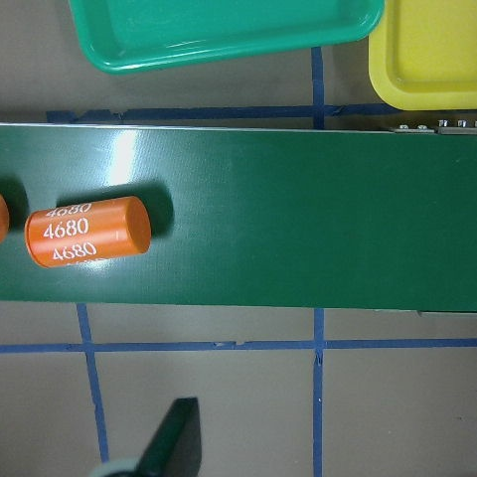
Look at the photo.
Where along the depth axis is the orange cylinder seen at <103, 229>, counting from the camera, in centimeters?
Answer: 35cm
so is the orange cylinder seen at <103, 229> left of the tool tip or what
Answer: yes
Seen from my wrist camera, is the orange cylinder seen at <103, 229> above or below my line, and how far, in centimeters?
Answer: up 4cm
